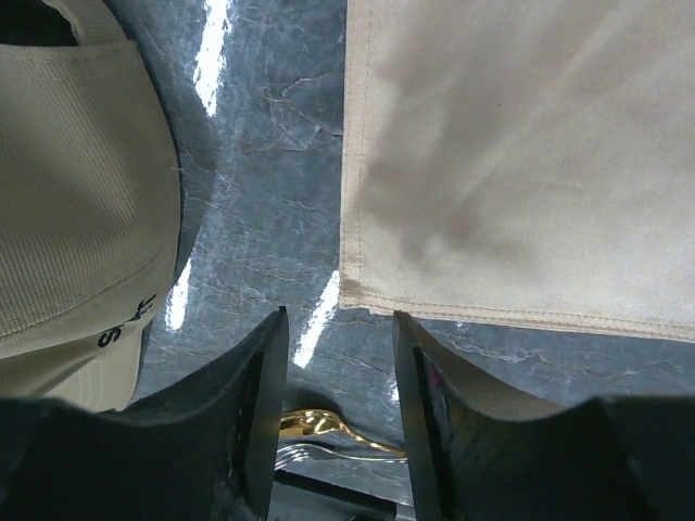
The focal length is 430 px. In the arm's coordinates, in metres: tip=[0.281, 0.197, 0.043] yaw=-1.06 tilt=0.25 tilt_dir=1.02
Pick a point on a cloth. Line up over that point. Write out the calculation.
Cloth: at (519, 165)
Going straight down, the gripper lands at: (350, 263)
Gap right in the image: about 0.056 m
Gap up in the image: about 0.047 m
Image right, in the arm's axes = (cos(yaw), sin(yaw)) = (cos(-1.06), sin(-1.06)) = (0.489, -0.872)
Image up, in the arm's axes = (-sin(yaw), cos(yaw)) = (0.872, 0.489)
Move = gap right * image right + gap up * image up = 0.056 * (0.489, -0.872) + 0.047 * (0.872, 0.489) = (0.068, -0.026) m
New position = tip + move = (0.281, 0.197) + (0.068, -0.026) = (0.349, 0.171) m
Length of the move = sqrt(0.068^2 + (-0.026)^2) = 0.073 m
Lined up already (within 0.02 m)? 0.073 >= 0.02, so no
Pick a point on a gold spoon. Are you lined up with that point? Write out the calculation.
Gold spoon: at (305, 422)
Going straight down, the gripper lands at: (350, 263)
Gap right in the image: about -0.025 m
Gap up in the image: about -0.112 m
Image right, in the arm's axes = (cos(yaw), sin(yaw)) = (cos(-1.06), sin(-1.06)) = (0.489, -0.872)
Image up, in the arm's axes = (-sin(yaw), cos(yaw)) = (0.872, 0.489)
Move = gap right * image right + gap up * image up = -0.025 * (0.489, -0.872) + (-0.112) * (0.872, 0.489) = (-0.110, -0.033) m
New position = tip + move = (0.281, 0.197) + (-0.110, -0.033) = (0.171, 0.164) m
Length of the move = sqrt((-0.110)^2 + (-0.033)^2) = 0.115 m
Lined up (within 0.02 m)? 0.115 >= 0.02, so no
